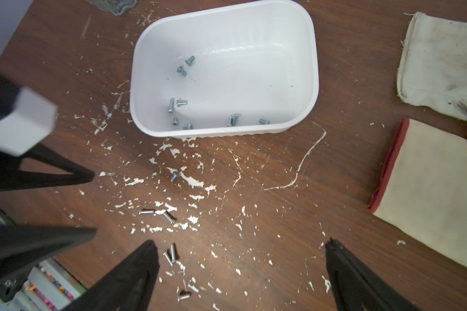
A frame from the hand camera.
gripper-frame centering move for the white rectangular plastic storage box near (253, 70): right 0.7 inches / up 2.8 inches
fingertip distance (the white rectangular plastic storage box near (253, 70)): 10.1 inches
